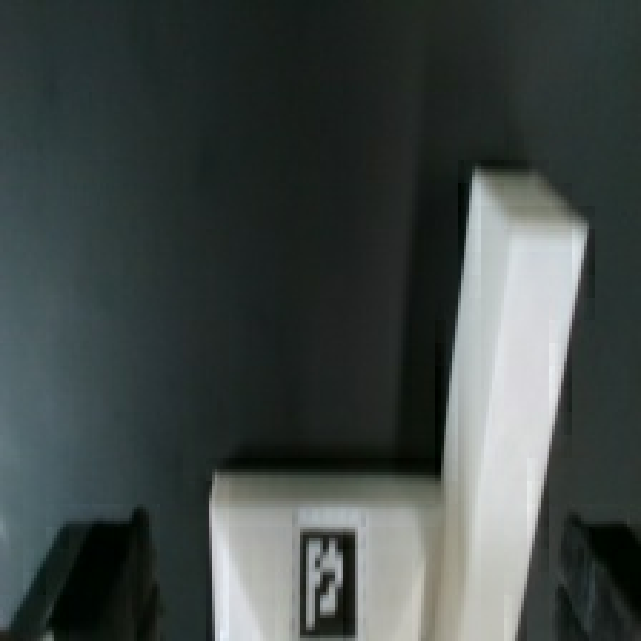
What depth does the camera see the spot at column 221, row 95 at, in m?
Close to 0.137 m.
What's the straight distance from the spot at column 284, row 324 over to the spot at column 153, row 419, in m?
0.052 m or so.
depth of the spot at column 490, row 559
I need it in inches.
I'd estimate 5.8 in.
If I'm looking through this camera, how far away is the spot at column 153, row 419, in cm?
16.3 cm.
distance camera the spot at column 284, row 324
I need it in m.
Somewhere near 0.157 m.
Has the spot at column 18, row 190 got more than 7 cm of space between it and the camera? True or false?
true
